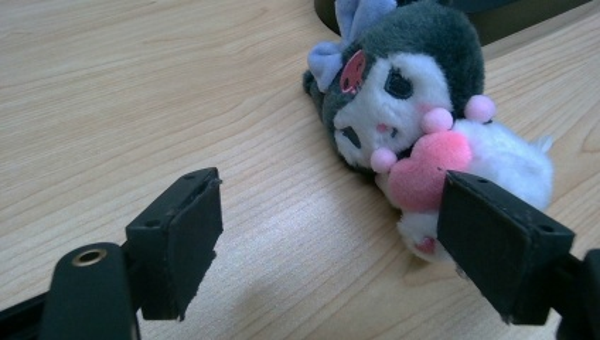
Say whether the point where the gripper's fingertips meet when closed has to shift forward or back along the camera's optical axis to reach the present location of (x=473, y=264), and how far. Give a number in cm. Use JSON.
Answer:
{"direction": "back", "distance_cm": 3.5}

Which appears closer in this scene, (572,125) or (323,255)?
(323,255)

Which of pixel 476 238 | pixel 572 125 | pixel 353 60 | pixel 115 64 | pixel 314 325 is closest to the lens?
pixel 476 238

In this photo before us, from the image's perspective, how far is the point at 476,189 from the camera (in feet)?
0.257

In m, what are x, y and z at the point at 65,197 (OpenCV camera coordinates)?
(-0.110, 0.013, 0.143)

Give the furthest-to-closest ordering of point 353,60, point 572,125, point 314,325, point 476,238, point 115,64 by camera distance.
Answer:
point 115,64
point 572,125
point 353,60
point 314,325
point 476,238

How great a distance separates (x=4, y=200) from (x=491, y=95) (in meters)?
0.266

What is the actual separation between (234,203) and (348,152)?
5.9 centimetres

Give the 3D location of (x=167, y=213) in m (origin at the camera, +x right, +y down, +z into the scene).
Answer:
(-0.031, 0.010, 0.071)

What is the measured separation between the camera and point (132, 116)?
0.175 metres

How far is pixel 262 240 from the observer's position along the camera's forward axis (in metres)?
0.132

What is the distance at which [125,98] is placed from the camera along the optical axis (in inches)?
7.27

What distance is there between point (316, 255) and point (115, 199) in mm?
97

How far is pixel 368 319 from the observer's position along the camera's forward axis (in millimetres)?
114

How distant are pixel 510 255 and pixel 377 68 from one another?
0.270 ft

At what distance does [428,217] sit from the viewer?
99 mm

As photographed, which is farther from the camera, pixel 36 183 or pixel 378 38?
pixel 36 183

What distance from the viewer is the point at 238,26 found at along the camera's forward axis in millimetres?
234

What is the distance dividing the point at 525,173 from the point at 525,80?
0.474 feet

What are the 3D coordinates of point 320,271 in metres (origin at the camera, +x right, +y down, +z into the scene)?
(0.008, 0.041, 0.124)

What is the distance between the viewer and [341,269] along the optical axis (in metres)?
0.125

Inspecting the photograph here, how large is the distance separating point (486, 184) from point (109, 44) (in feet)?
0.819

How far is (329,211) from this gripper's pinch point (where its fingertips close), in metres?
0.029

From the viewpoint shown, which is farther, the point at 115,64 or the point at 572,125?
the point at 115,64

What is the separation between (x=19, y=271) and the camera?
12.3cm

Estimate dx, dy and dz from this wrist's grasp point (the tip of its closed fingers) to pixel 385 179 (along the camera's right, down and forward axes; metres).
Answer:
(0.027, -0.004, 0.017)

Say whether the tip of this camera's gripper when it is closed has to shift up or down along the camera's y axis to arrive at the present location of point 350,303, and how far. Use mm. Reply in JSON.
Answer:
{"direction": "down", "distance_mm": 44}
